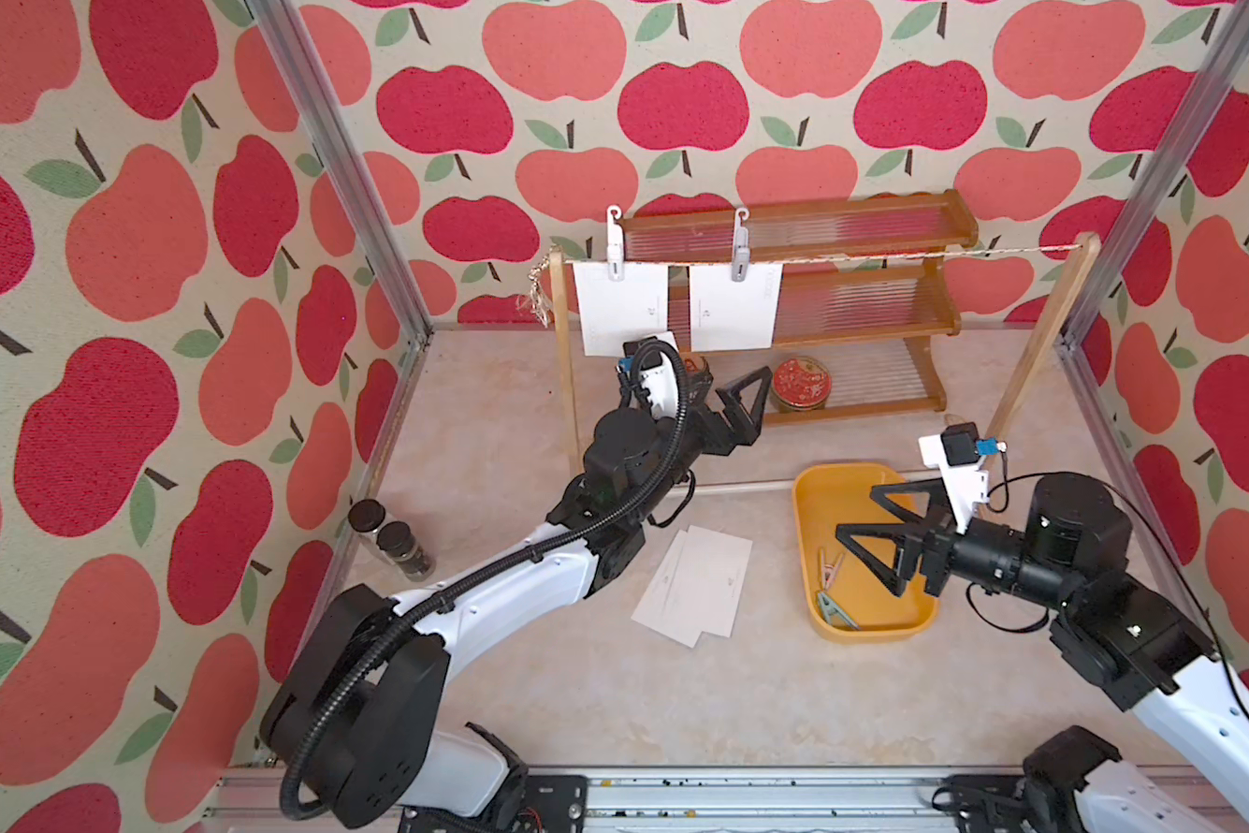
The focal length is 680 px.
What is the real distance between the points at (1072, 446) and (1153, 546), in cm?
17.7
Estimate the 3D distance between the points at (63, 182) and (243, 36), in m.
0.344
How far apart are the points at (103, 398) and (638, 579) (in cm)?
60.4
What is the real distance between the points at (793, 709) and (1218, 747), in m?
0.456
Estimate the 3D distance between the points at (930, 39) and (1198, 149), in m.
0.420
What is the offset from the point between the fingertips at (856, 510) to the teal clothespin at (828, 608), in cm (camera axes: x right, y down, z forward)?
0.7, 16.3, 20.2
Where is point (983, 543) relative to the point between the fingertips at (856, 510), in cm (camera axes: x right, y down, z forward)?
9.4, 1.4, -8.3
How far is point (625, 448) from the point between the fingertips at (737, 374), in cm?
21.7
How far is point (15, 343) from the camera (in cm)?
53.9
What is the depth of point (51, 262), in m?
0.567
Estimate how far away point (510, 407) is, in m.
1.122
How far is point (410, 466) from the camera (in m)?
1.070
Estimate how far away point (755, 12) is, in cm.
88.4
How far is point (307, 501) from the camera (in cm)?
88.9
